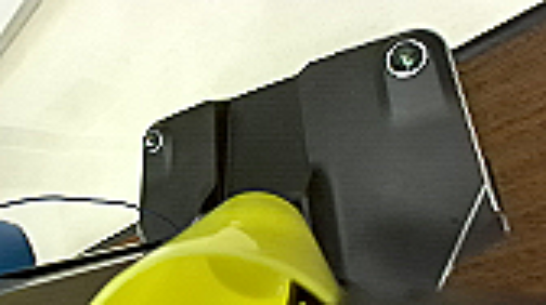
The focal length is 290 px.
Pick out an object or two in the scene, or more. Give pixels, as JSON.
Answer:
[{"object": "yellow-green cup", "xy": [235, 261]}]

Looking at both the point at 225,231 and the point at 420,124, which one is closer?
the point at 225,231

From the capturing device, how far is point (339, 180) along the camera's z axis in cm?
44.7

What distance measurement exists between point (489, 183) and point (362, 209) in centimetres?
15.7

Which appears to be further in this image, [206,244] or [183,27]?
[183,27]

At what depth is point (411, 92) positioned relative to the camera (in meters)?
0.426

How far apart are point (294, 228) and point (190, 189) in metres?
0.500

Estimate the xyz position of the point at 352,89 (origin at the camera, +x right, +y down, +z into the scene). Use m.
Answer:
(0.128, -0.102, 0.468)

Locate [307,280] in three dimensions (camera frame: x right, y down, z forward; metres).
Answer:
(0.010, 0.038, 0.087)

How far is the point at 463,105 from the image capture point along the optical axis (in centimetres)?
38.9

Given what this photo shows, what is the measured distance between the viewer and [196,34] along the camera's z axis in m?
0.994

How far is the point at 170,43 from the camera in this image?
40.70 inches

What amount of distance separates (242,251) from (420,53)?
1.422 ft

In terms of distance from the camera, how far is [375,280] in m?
0.383

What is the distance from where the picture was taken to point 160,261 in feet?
0.353

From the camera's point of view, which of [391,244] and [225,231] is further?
[391,244]

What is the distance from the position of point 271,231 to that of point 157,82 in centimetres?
105.3

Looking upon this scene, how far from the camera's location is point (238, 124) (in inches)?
24.79
